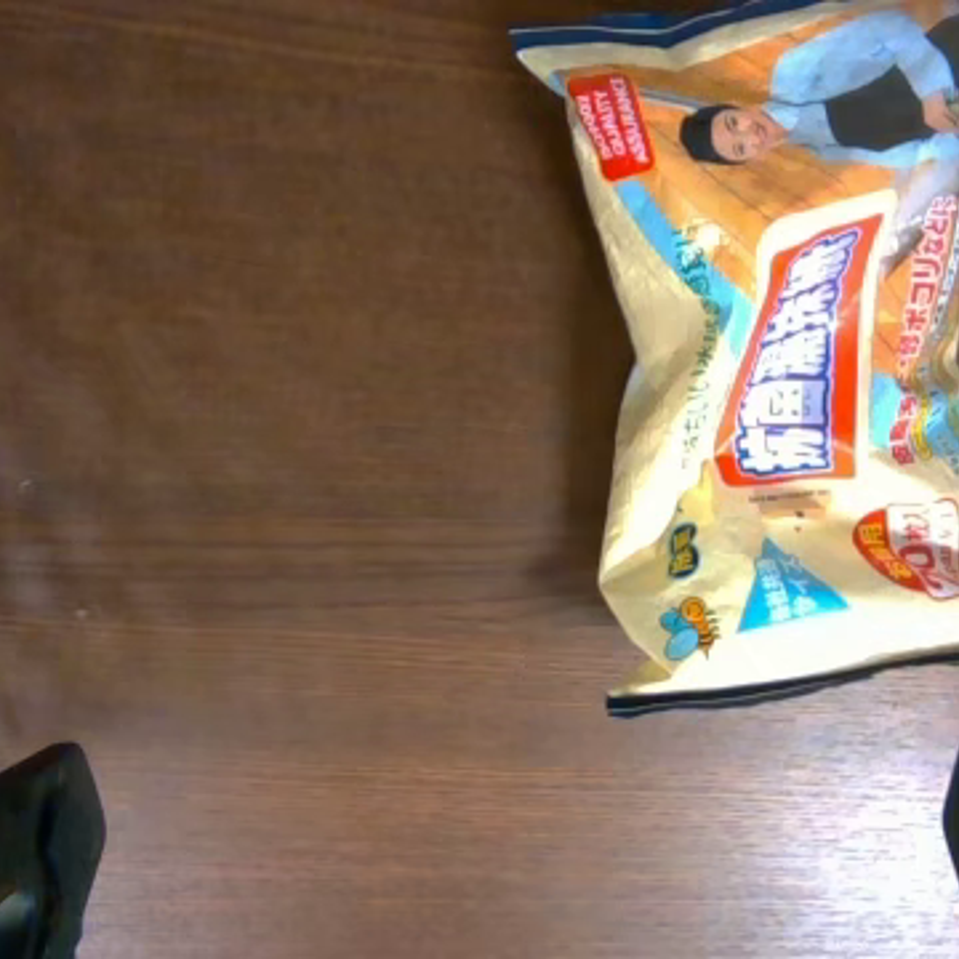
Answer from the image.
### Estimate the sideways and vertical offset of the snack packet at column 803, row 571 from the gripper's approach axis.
right: 0.080 meters, down: 0.064 meters

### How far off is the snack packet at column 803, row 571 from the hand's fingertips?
about 0.180 meters

